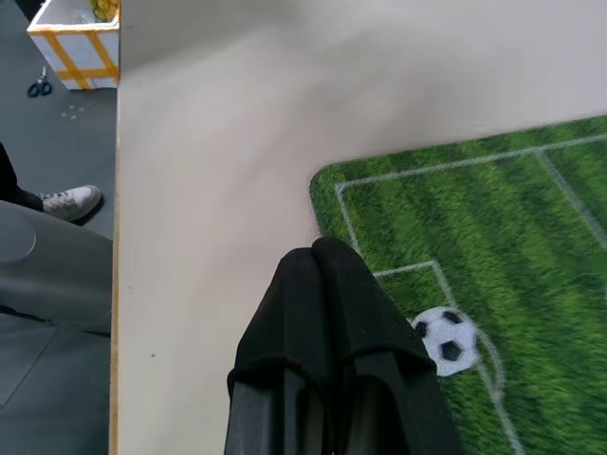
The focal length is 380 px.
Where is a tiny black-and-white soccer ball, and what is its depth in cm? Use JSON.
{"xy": [448, 332], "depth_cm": 13.8}
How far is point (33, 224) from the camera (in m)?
0.329
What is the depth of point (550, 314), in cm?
14.5
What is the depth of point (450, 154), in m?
0.190
